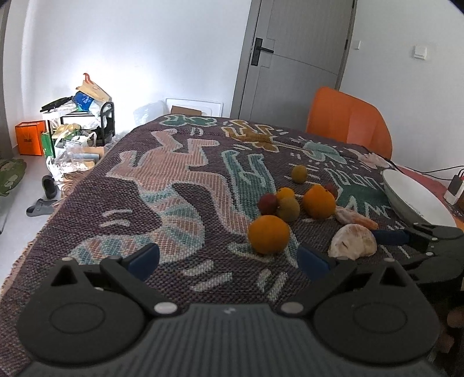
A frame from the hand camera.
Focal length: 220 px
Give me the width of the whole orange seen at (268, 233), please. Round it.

0.04 metres.

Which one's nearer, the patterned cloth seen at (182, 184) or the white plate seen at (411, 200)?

The patterned cloth.

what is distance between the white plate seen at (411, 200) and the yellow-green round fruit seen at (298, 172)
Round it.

0.29 metres.

